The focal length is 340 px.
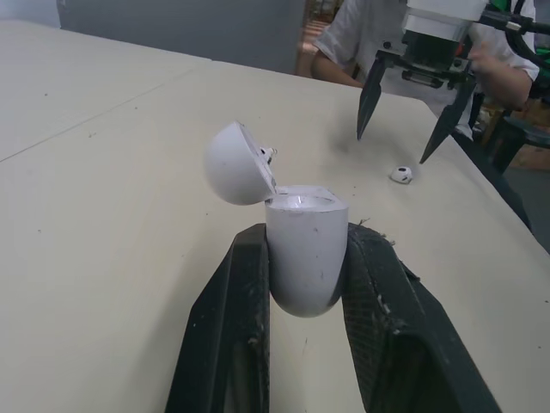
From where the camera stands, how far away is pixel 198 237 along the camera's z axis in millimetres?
213

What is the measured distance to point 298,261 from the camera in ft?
0.247

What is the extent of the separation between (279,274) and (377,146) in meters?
0.339

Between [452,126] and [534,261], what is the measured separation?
126 millimetres

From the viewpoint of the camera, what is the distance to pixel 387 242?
0.077 meters

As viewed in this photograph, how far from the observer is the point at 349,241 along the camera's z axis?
0.080m

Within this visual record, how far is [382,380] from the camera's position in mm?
64

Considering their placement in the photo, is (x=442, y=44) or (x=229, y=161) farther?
(x=442, y=44)

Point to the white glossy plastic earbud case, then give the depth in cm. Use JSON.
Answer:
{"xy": [304, 249], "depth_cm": 7.4}

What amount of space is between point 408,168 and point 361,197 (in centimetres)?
7.7

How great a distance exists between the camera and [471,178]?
0.361 m

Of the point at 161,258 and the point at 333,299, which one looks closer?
the point at 333,299

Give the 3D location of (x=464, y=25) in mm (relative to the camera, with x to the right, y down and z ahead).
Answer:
(128, -121, 224)

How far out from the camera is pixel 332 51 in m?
0.947

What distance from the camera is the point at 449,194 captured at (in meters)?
0.322

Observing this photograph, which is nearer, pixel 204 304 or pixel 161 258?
pixel 204 304

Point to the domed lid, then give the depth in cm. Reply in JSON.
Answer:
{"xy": [238, 162], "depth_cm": 7.8}

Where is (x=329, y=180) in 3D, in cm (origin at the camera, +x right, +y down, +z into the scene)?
(5.0, -2.4, 30.3)

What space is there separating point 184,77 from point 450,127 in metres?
0.374
